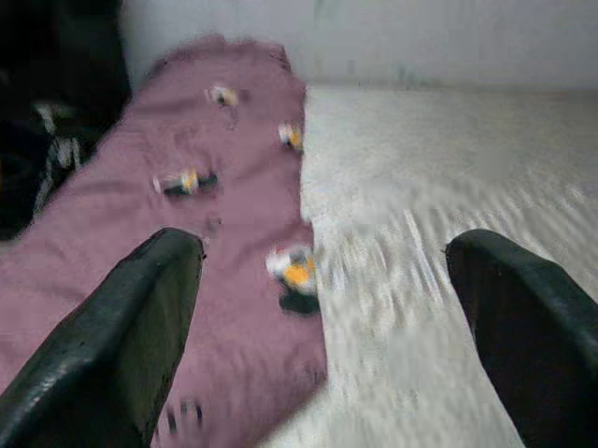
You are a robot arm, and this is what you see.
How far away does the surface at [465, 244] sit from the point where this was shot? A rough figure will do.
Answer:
10 cm
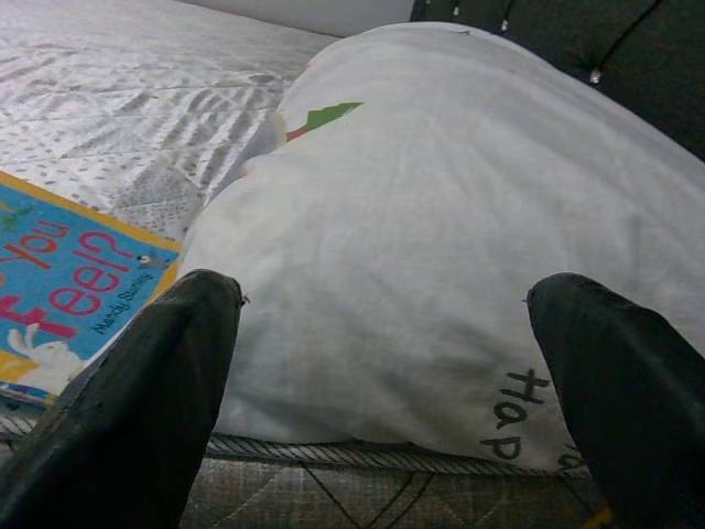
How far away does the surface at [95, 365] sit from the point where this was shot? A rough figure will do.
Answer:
6 cm
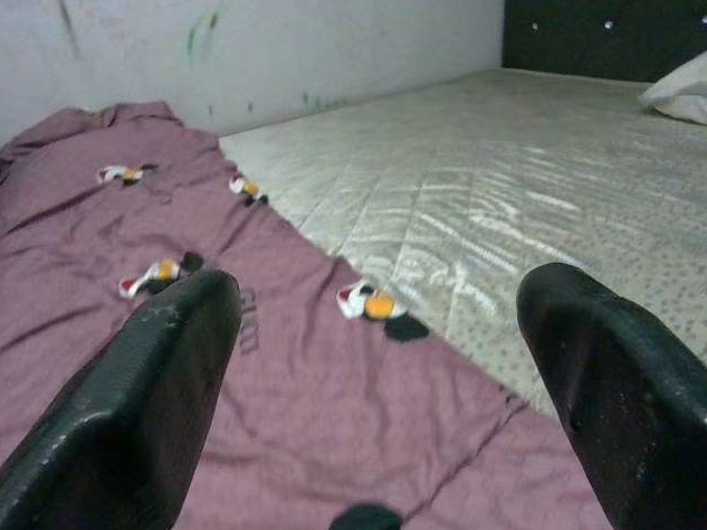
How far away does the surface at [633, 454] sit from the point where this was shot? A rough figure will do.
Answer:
6 cm
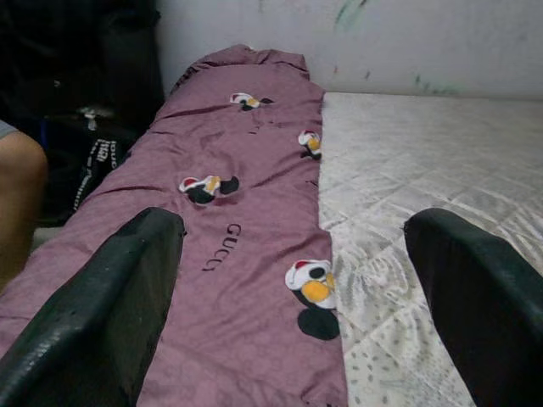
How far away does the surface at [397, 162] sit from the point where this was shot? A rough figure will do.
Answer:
86 cm
